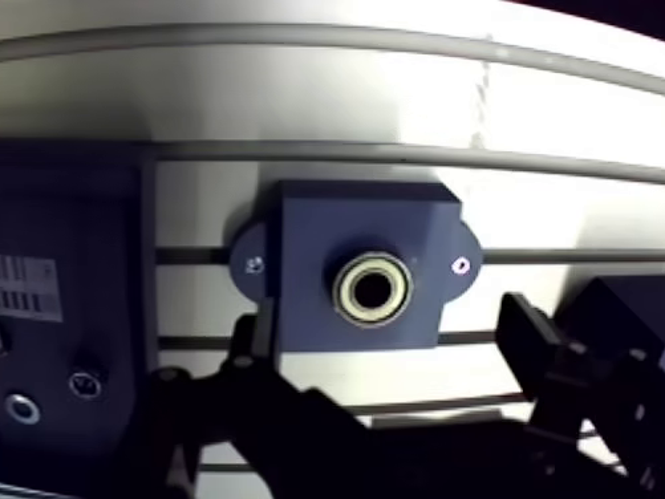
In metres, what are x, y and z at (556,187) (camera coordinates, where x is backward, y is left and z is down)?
(-0.237, -0.113, -0.031)

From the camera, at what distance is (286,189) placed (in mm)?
207

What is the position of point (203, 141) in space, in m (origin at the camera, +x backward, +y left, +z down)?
(-0.212, 0.055, -0.047)

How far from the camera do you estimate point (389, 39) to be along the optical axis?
0.202 meters

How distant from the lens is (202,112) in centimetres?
20.0

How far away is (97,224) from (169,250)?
0.037 m

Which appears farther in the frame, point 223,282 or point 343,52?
point 223,282

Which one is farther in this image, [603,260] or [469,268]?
[603,260]

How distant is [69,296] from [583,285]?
275 mm

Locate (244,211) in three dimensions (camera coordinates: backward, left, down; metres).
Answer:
(-0.223, 0.039, -0.017)

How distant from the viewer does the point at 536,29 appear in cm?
20.2

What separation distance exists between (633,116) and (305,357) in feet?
0.706

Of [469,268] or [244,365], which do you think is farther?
[469,268]

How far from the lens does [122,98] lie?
193mm

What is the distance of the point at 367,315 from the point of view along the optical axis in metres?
0.212

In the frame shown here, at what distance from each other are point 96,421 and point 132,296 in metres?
0.093

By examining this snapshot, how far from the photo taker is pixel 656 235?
0.260 metres

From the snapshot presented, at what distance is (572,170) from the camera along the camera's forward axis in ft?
0.787

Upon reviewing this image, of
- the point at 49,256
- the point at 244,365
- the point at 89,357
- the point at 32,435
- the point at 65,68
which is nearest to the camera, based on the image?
the point at 244,365

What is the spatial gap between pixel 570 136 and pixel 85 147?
0.725ft

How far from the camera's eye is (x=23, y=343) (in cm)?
23.0

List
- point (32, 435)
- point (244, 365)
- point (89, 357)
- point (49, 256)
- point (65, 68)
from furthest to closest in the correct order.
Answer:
point (32, 435) → point (89, 357) → point (49, 256) → point (65, 68) → point (244, 365)

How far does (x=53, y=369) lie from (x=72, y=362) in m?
0.014
